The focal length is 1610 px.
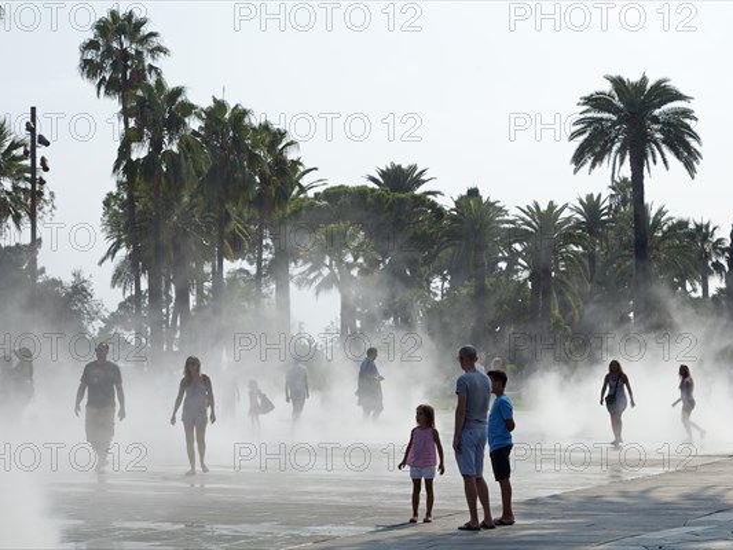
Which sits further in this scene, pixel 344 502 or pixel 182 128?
pixel 182 128

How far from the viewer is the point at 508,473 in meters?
13.7

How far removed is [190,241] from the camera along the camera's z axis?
6926 cm

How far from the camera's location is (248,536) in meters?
13.6

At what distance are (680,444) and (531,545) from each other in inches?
595

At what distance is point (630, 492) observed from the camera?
16.7m

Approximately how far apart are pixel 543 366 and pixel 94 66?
26329 millimetres

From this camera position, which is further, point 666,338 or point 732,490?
point 666,338

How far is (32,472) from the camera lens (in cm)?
2101

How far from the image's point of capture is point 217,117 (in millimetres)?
59882

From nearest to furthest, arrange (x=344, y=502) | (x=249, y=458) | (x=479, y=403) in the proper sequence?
(x=479, y=403) < (x=344, y=502) < (x=249, y=458)

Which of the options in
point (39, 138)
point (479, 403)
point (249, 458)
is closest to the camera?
point (479, 403)

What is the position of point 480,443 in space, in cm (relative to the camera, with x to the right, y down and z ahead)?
(97, 143, 1365)

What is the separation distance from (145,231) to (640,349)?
843 inches

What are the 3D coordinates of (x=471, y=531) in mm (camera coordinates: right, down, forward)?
(862, 2116, 13288)

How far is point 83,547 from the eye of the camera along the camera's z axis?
510 inches

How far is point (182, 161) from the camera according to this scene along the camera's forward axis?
5313cm

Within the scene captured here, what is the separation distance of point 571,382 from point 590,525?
42.8 meters

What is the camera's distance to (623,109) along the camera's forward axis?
5986 cm

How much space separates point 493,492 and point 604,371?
1576 inches

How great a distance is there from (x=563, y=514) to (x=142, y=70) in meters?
47.0

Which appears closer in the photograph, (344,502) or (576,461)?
(344,502)

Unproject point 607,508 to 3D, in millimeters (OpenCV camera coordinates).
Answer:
(2256, 2185, 15099)
